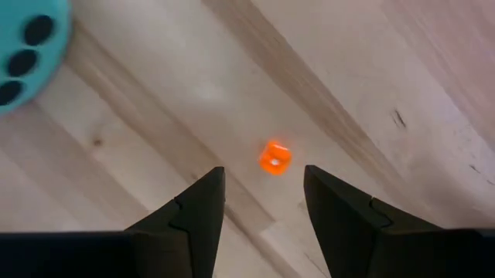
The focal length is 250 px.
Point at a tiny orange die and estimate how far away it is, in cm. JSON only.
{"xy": [274, 157], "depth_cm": 14.8}
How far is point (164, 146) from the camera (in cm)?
15.6
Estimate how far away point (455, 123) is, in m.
0.140
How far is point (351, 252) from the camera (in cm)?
7.0
